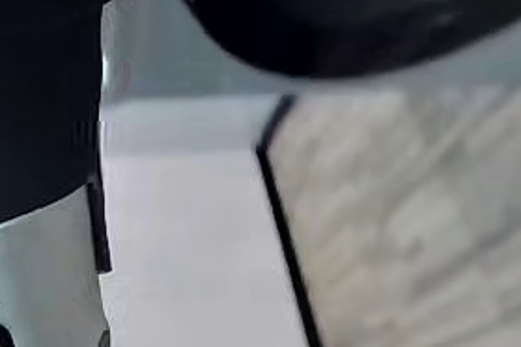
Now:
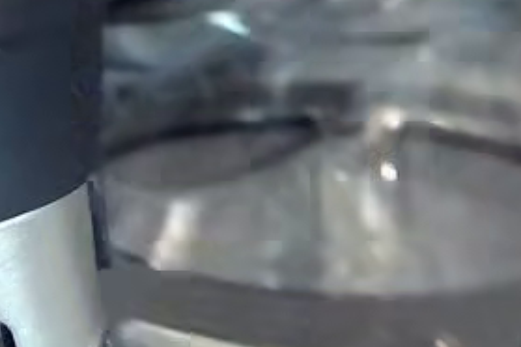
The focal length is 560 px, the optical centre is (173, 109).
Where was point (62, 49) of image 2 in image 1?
on the gripper
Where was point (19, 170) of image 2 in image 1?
on the gripper
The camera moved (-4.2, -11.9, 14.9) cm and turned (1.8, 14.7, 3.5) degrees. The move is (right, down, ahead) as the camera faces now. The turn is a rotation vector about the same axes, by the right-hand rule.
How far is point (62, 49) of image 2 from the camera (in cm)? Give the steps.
Match in image 1: it moves with the camera, so can't triangulate
Depth ≈ 6.3 cm
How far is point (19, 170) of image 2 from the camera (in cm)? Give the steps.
Match in image 1: it moves with the camera, so can't triangulate
Depth ≈ 6.8 cm
